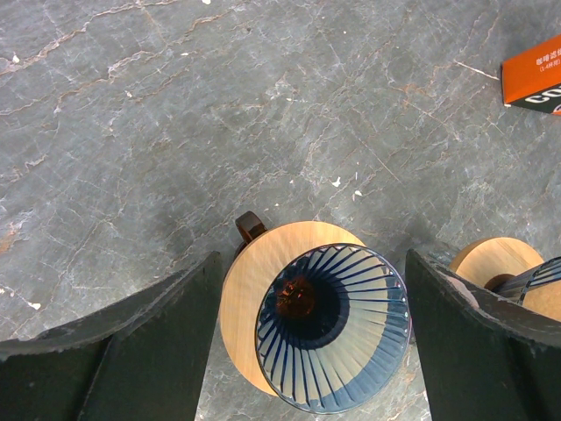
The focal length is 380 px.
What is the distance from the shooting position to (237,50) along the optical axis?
13.81 inches

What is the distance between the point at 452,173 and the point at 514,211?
102mm

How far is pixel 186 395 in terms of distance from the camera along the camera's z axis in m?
0.110

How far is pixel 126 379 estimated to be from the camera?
0.251 ft

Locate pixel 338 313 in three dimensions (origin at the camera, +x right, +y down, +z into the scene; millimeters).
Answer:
(42, 73, 266)

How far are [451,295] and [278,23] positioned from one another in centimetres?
33.9

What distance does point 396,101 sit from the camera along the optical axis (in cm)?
39.4

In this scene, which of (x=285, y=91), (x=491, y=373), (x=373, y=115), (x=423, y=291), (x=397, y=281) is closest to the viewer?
(x=491, y=373)

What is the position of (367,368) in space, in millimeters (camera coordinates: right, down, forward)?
(56, 101, 237)

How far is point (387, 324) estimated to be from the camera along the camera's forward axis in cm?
23.9

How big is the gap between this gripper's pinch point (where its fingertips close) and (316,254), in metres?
0.075

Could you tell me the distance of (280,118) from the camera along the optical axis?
14.12 inches

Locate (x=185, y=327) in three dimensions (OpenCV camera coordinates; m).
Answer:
(-0.026, 0.033, 0.108)

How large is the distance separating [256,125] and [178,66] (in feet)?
0.271

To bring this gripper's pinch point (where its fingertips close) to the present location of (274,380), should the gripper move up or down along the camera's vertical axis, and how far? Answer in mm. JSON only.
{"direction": "down", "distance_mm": 74}

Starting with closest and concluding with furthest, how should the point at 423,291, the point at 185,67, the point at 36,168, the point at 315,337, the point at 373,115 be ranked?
1. the point at 423,291
2. the point at 315,337
3. the point at 36,168
4. the point at 185,67
5. the point at 373,115

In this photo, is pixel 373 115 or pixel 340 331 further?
pixel 373 115

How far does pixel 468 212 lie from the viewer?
16.22 inches

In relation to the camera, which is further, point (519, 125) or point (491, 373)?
point (519, 125)

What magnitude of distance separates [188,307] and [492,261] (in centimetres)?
26.3

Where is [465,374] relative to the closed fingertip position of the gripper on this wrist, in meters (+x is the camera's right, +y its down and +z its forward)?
(0.031, 0.019, -0.064)

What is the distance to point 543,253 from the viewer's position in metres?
0.440

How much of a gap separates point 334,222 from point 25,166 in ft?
0.841

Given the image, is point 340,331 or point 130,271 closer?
point 340,331

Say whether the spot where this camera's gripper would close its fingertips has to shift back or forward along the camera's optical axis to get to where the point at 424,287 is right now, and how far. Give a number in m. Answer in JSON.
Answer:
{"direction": "back", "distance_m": 0.033}

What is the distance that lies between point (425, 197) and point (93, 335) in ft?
1.236

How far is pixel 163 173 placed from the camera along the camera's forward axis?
1.079ft
